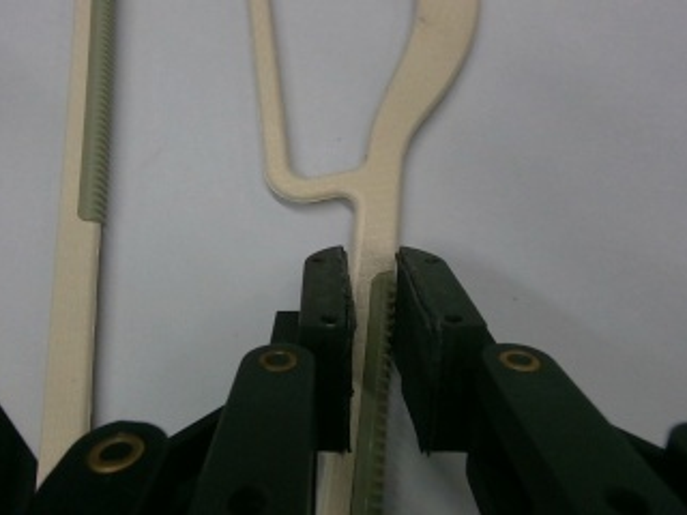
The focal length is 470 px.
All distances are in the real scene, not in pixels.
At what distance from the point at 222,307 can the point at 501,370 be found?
0.058 meters

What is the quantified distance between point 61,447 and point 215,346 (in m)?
0.035

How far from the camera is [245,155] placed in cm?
11.4

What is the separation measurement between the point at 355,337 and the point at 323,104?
0.061 m

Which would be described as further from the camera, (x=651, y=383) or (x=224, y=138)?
(x=224, y=138)

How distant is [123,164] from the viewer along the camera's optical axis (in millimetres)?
120

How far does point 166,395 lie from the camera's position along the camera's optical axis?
0.093m

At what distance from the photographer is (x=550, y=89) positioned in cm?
11.1

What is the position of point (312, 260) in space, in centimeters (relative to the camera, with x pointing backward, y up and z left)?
(-9.3, -0.1, 0.6)

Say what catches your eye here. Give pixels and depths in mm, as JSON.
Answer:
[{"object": "ribbed strip", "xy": [372, 395], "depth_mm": 89}]

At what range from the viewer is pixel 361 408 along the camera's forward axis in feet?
0.290

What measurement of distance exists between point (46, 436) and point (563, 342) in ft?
0.338

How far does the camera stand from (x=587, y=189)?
3.93 inches

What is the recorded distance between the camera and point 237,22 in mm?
138

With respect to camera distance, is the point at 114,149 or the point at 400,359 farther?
the point at 114,149

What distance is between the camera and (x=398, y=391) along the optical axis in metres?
0.090

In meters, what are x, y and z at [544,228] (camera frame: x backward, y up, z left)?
(-0.098, 0.006, -0.042)
